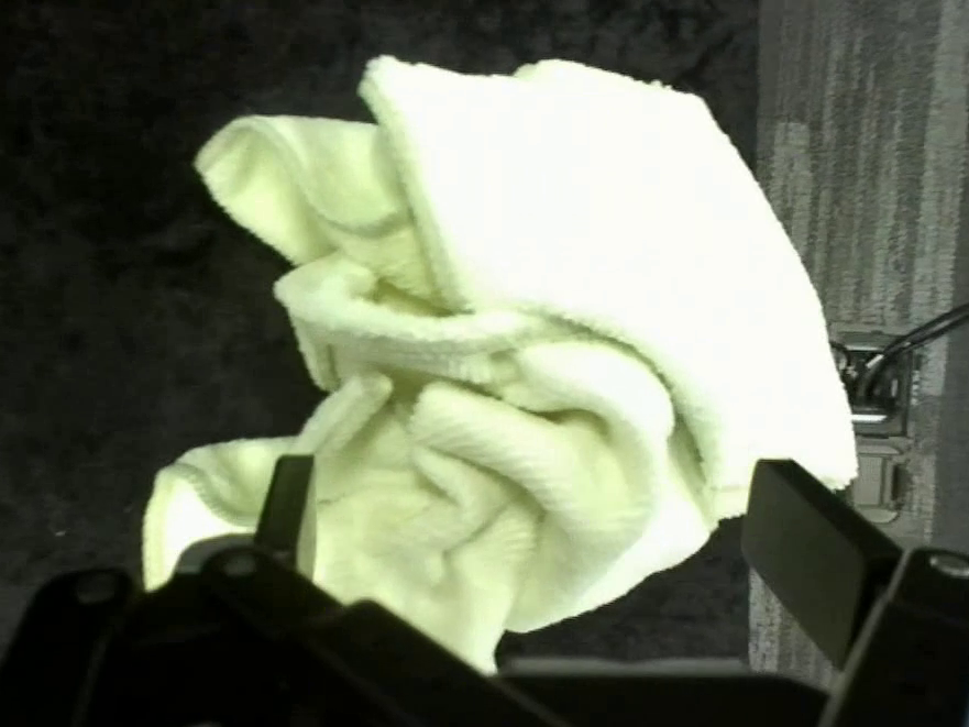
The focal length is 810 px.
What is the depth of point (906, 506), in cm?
134.3
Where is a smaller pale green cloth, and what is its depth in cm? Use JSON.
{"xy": [586, 194], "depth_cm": 19.4}
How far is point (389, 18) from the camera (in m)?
0.244
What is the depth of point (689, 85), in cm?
25.8
